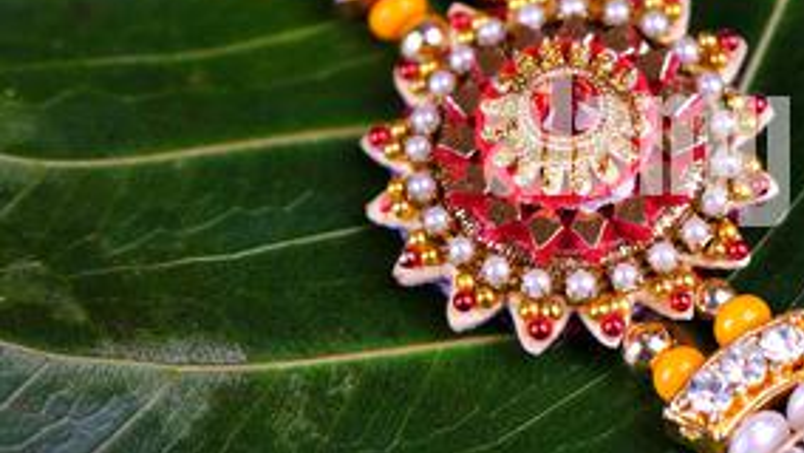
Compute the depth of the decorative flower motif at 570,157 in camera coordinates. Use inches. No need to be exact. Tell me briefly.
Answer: The decorative flower motif at 570,157 lies at roughly 8 in from the camera.
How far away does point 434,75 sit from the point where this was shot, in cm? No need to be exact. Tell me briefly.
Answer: In camera coordinates, point 434,75 has a depth of 20 cm.
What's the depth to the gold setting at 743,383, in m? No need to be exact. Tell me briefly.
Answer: The distance from the camera to the gold setting at 743,383 is 0.18 m.
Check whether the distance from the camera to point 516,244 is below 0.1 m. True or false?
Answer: False.
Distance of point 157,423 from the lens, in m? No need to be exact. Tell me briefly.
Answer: The distance from the camera to point 157,423 is 0.19 m.
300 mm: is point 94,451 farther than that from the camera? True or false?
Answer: False.
